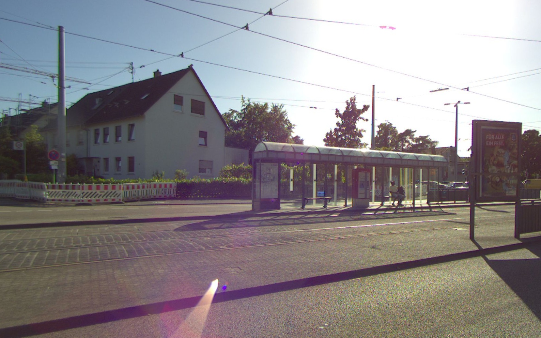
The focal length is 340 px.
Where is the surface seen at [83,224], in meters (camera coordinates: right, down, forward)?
(-5.60, 1.60, 10.23)

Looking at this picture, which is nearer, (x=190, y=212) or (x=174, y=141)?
(x=190, y=212)

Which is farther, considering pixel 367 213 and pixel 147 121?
pixel 147 121

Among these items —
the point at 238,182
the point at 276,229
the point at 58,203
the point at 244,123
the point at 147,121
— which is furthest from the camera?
the point at 244,123

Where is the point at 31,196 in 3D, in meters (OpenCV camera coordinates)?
(-13.60, 1.54, 19.61)

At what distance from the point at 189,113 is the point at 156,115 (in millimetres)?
3597

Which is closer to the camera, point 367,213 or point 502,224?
point 502,224

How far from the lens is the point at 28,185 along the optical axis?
1973 centimetres

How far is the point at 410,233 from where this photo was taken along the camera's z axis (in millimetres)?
8421

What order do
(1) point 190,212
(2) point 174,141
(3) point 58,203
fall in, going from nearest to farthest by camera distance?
(1) point 190,212
(3) point 58,203
(2) point 174,141

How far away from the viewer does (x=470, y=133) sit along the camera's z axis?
8.23m

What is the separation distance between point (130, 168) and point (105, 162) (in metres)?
5.04

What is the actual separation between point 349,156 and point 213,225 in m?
8.46

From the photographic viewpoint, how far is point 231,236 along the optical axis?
848 cm

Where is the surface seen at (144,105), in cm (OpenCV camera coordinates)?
(-1042, -508, 2849)

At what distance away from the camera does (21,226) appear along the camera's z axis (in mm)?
9728

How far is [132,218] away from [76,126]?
29310 mm

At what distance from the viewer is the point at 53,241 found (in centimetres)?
754

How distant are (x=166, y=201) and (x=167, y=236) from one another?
460 inches

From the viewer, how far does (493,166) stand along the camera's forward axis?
8274mm

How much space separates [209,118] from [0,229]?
1021 inches

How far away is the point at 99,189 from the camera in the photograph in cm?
2168

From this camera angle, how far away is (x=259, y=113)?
5629 cm
